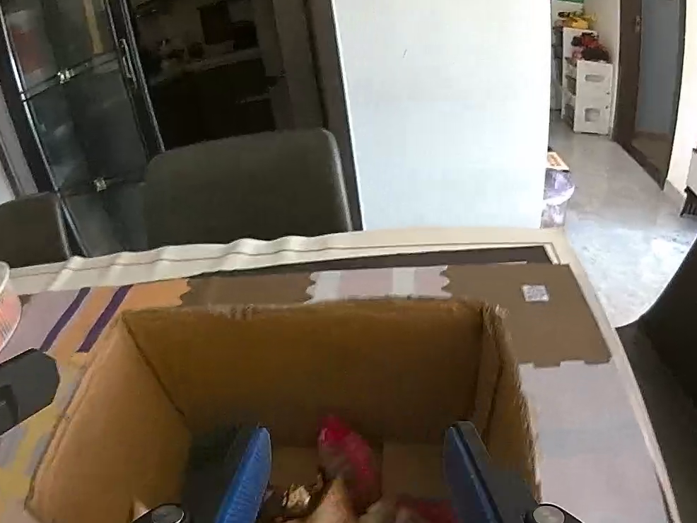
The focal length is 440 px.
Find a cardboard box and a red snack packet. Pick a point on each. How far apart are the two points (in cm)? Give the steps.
Cardboard box: at (403, 369), depth ≈ 26.0 cm
Red snack packet: at (344, 452), depth ≈ 27.8 cm
Offset across the image ≈ 6.8 cm
Depth offset = 27.8 - 26.0 = 1.8 cm
Straight-line distance = sqrt(offset across the image^2 + depth offset^2) = sqrt(6.8^2 + 1.8^2) = 7.0 cm
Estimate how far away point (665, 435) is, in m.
0.518
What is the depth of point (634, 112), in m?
2.578
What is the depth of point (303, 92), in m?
1.317
